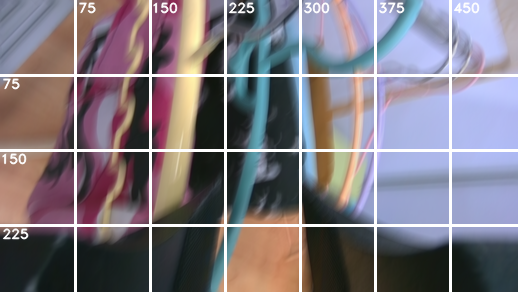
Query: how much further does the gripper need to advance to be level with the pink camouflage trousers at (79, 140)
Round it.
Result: About 10 centimetres.
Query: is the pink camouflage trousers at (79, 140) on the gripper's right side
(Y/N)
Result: N
